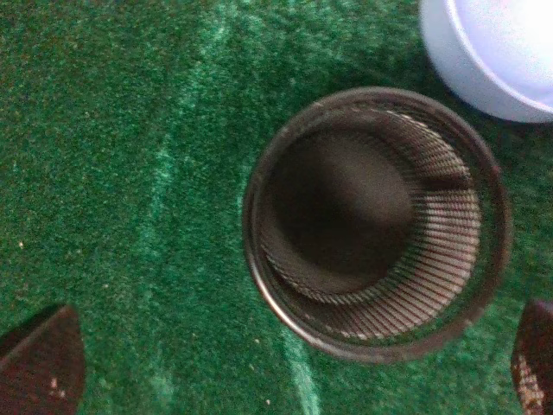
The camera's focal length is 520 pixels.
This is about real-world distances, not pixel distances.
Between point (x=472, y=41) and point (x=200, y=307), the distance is 191 mm.
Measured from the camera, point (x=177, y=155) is 261 mm away.
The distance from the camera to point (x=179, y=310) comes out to 261 mm.
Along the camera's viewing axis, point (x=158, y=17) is 262 mm out.
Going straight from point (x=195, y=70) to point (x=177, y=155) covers 43 mm.
